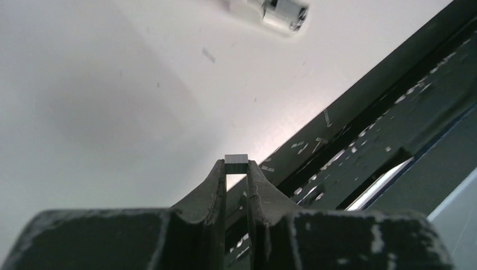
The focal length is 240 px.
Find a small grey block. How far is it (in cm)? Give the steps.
Position in the image: (235, 160)
Opposite edges: (225, 164), (247, 163)
Span in the image = sqrt((247 - 225)^2 + (164 - 163)^2) = 22 px
True span ≈ 1.3 cm
Distance = focal length * true span / span in the image = 240 * 1.3 / 22 = 14.2 cm
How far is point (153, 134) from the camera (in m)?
0.184
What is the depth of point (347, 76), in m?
0.219
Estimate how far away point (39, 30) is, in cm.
16.1
